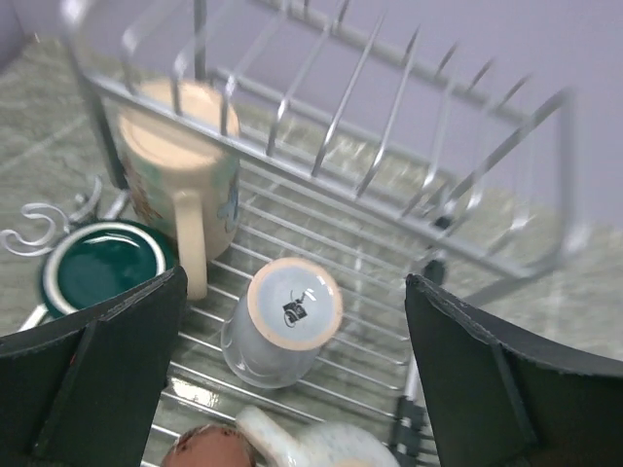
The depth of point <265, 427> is 244 mm.
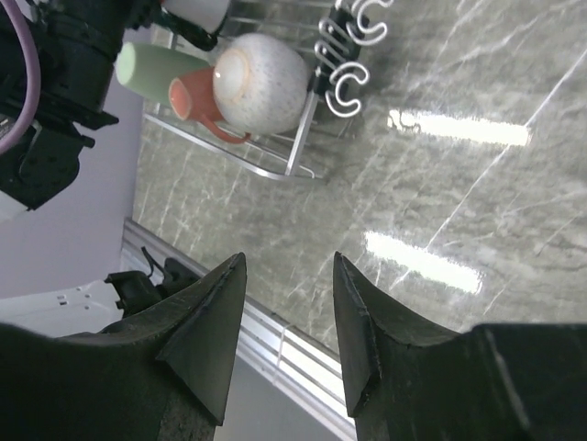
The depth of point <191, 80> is 392 mm.
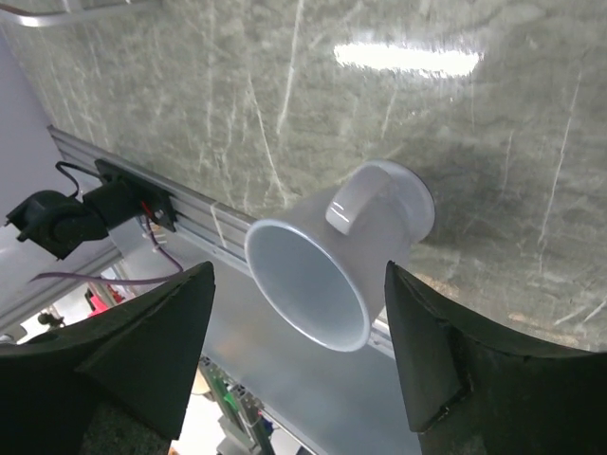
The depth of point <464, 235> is 231 mm.
